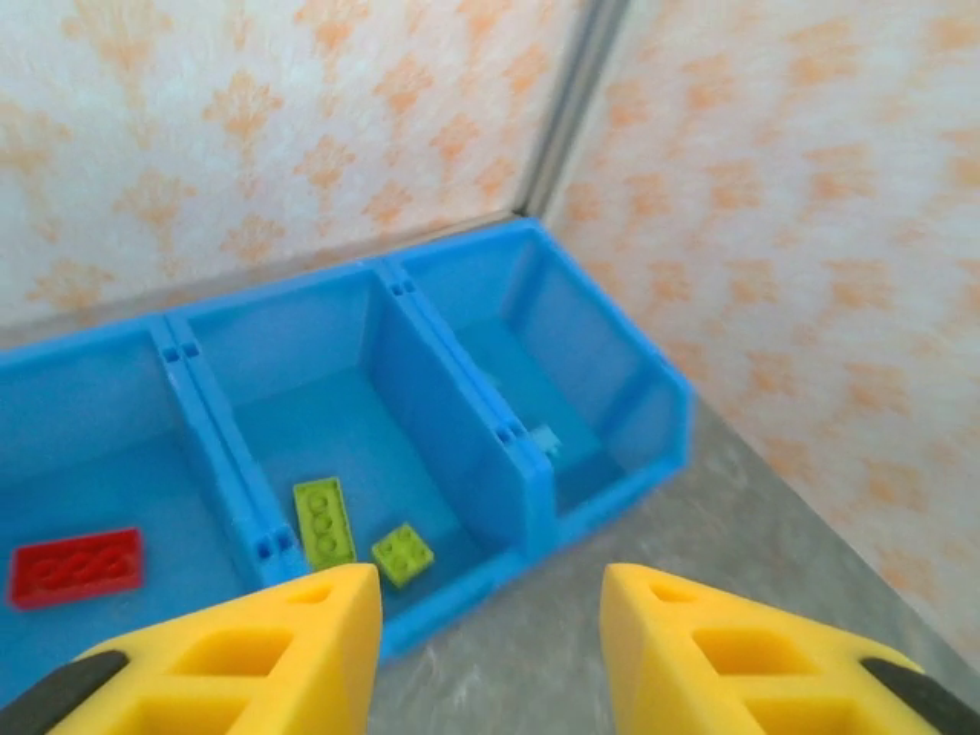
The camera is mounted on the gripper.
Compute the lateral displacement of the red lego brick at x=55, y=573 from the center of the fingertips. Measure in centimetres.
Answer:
Left 25.2cm
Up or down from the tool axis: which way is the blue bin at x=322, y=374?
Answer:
Down
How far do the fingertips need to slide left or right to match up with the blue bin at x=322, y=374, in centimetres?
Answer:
Left 13.9cm
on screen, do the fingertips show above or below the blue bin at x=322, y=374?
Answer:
Below
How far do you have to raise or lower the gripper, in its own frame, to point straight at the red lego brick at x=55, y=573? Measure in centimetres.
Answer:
Down 18.6cm
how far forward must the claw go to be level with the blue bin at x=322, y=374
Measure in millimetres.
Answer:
374mm
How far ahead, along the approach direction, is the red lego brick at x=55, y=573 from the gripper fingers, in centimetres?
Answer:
18.7cm
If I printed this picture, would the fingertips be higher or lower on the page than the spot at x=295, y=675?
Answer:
Higher
